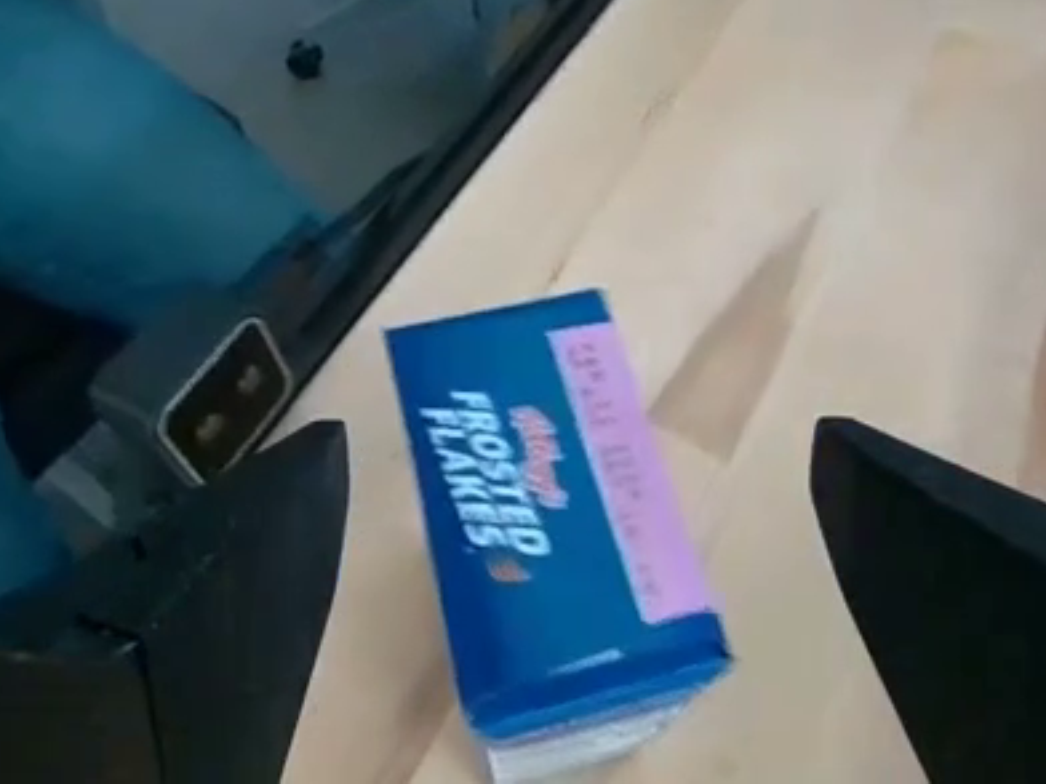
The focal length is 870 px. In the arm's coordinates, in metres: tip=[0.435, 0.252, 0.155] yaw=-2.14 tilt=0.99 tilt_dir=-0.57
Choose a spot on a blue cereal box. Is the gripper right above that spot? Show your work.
Blue cereal box: pixel (588, 646)
Spot straight below the gripper: (573, 554)
Gap right in the picture: about 0.002 m
Gap up in the picture: about -0.014 m
Picture right, in the arm's axes = (cos(yaw), sin(yaw)) = (cos(-2.14), sin(-2.14)) = (-0.539, -0.842)
Picture up, in the arm's axes = (-sin(yaw), cos(yaw)) = (0.842, -0.539)
Move = gap right * picture right + gap up * picture up = 0.002 * (-0.539, -0.842) + (-0.014) * (0.842, -0.539) = (-0.013, 0.006) m
Goal = tip + move = (0.435, 0.252) + (-0.013, 0.006) = (0.422, 0.258) m
Distance to move = sqrt((-0.013)^2 + 0.006^2) = 0.014 m
Lined up (within 0.02 m)? 0.014 < 0.02, so yes
